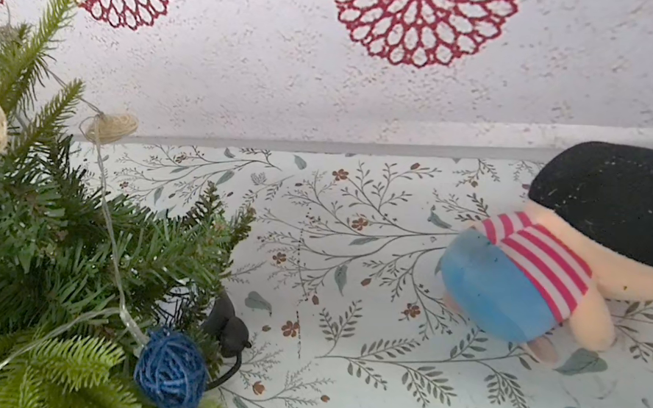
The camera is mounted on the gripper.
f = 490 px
How far does the striped plush doll seen at <582, 254> lie from the point of view of this shot? (Unit: cm)
42.2 cm or so.
Tell me the distance from the viewpoint to point <187, 31>. (Unit: cm)
Close to 62.5 cm.
Tell me how far into the scene the blue ball seen at <170, 372> sits, measured from the camera. (Unit: cm)
19.4 cm from the camera.
Can you tell how far point <91, 362> is from the camera? (Unit: cm)
Close to 17.5 cm.
